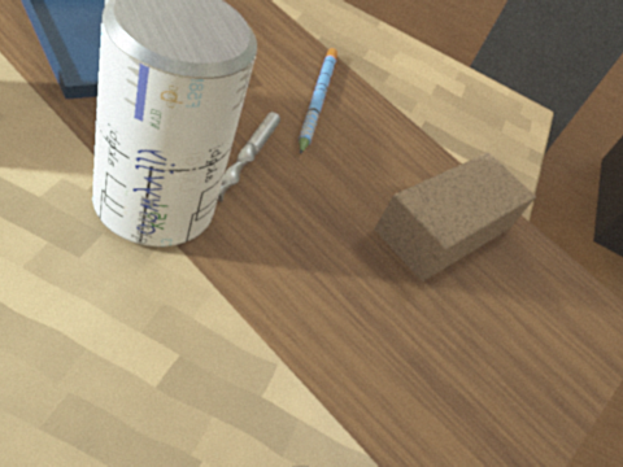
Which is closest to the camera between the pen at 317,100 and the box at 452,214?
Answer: the box
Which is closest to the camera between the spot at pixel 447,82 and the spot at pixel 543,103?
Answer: the spot at pixel 447,82
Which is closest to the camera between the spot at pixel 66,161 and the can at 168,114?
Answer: the can at 168,114
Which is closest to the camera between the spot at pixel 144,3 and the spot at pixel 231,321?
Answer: the spot at pixel 144,3
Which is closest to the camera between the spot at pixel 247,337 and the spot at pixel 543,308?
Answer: the spot at pixel 247,337
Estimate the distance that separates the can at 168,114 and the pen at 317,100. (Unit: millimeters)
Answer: 204 mm
